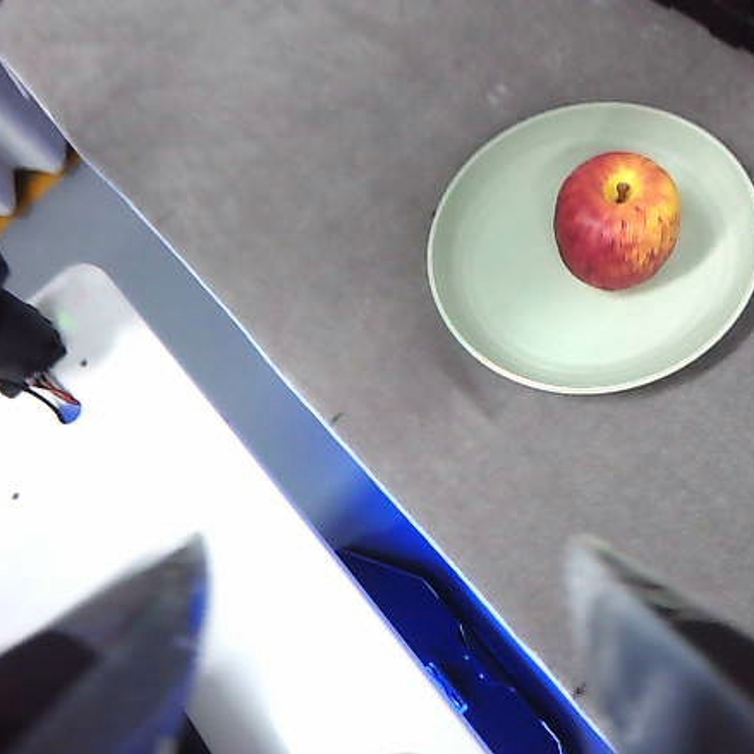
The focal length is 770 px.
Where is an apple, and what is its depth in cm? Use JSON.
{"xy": [617, 205], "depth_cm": 42.8}
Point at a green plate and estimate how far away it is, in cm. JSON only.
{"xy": [557, 334], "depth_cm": 48.4}
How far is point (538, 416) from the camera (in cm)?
47.3
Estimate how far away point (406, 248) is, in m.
0.533
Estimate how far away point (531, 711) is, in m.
0.998
